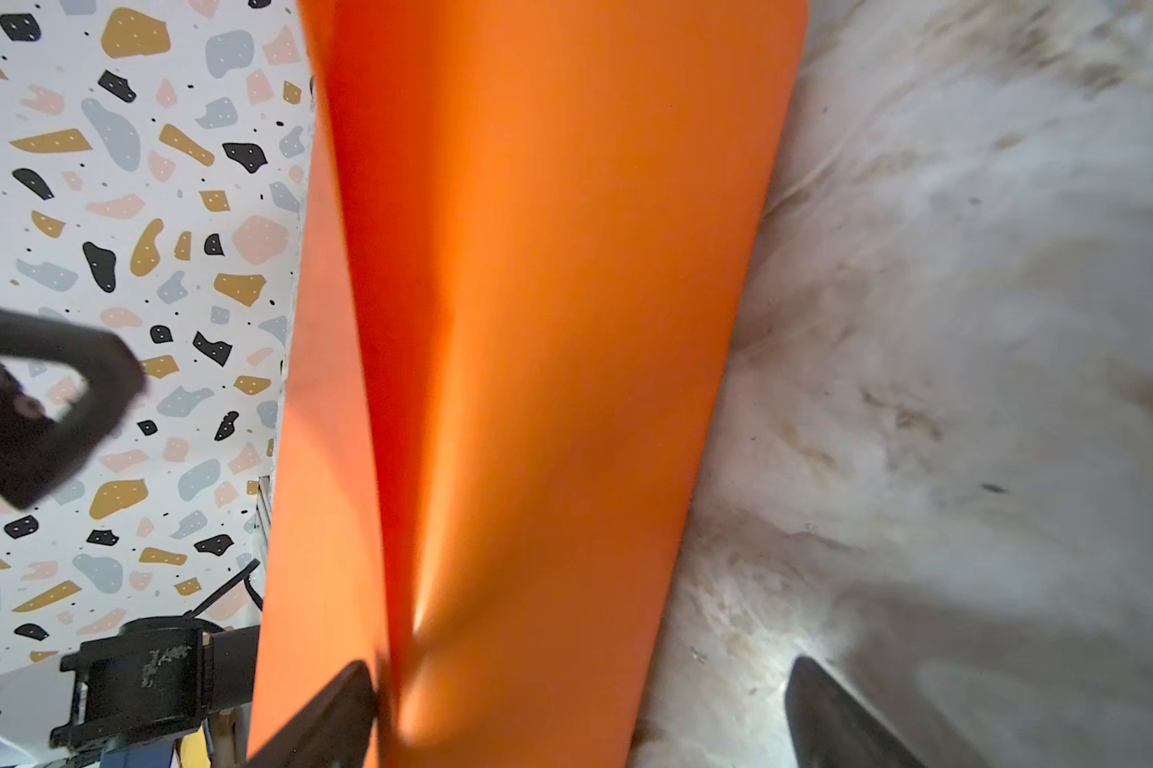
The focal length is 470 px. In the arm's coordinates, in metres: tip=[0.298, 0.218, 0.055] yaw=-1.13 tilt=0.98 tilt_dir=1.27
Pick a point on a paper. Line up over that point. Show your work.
Paper: pixel (538, 363)
Spot straight below the gripper: (709, 637)
Gap right in the image ≈ 0.004 m
Gap up in the image ≈ 0.059 m
Image right, in the arm's axes = (cos(yaw), sin(yaw)) = (cos(-1.13), sin(-1.13)) = (0.427, -0.904)
Image up, in the arm's axes = (-sin(yaw), cos(yaw)) = (0.904, 0.427)
Move = gap right · image right + gap up · image up = 0.004 · (0.427, -0.904) + 0.059 · (0.904, 0.427) = (0.055, 0.022) m
Goal = tip + move = (0.298, 0.218) + (0.055, 0.022) = (0.353, 0.240) m
Distance to move = √(0.055² + 0.022²) = 0.059 m
Lined up to begin with (within 0.02 m)? 0.059 ≥ 0.02, so no
